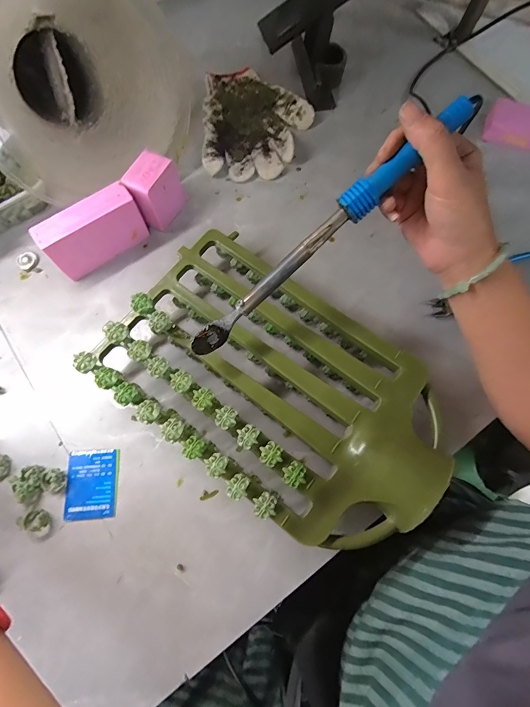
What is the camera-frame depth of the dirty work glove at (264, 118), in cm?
50.3
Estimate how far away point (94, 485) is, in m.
0.355
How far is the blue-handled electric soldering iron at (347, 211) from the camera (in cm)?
30.1
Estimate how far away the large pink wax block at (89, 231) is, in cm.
40.5
